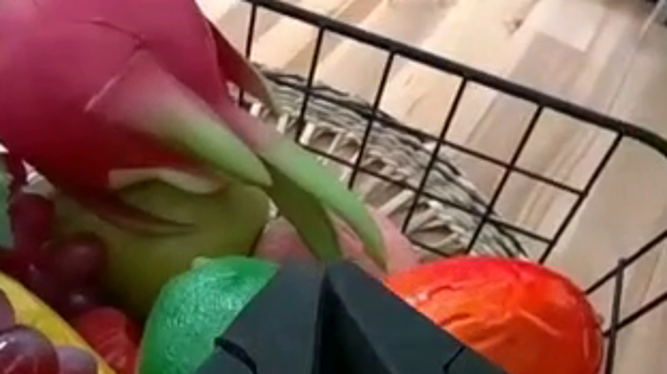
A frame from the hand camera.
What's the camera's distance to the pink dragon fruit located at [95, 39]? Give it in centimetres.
21 cm
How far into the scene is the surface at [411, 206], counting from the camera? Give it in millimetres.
375 mm
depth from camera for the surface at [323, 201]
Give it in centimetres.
24 cm
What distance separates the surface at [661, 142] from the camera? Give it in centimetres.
25 cm
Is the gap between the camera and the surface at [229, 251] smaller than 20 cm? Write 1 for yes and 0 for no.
0
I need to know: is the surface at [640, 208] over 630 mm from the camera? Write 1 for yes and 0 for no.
0
